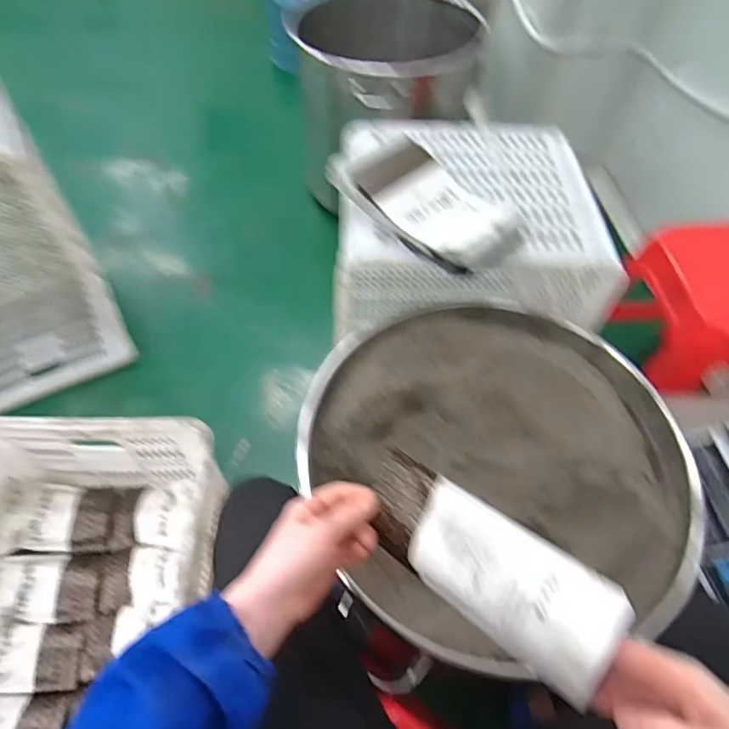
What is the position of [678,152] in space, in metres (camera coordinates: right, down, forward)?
(0.936, -0.632, 1.542)

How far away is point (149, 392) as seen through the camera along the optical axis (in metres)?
1.363

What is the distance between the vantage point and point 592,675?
1.155 ft

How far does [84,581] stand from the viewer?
913 millimetres

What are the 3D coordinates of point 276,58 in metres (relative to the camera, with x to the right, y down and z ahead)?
(-0.354, -1.234, 2.084)

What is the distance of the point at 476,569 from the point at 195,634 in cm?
21.5

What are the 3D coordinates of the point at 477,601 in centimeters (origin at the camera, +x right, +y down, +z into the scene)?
(9.0, 18.8, 41.0)

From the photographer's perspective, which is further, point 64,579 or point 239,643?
point 64,579

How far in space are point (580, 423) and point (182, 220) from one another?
1590 mm

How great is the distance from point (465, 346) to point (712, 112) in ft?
3.940

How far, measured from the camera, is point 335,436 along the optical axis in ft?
2.416

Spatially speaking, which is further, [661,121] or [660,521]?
[661,121]

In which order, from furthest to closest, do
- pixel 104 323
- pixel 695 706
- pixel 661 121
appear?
pixel 661 121 → pixel 104 323 → pixel 695 706

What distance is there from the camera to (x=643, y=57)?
1536 mm

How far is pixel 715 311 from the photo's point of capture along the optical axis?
1037 millimetres

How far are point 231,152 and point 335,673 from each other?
6.809ft

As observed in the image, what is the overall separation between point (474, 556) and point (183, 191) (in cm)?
180.0

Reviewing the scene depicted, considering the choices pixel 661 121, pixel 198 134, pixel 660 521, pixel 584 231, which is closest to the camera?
pixel 660 521

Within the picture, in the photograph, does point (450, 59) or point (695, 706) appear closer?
point (695, 706)

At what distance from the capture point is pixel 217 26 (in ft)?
7.449

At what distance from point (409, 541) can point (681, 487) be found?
455mm

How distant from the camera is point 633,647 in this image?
0.345 metres

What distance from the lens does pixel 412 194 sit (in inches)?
30.29
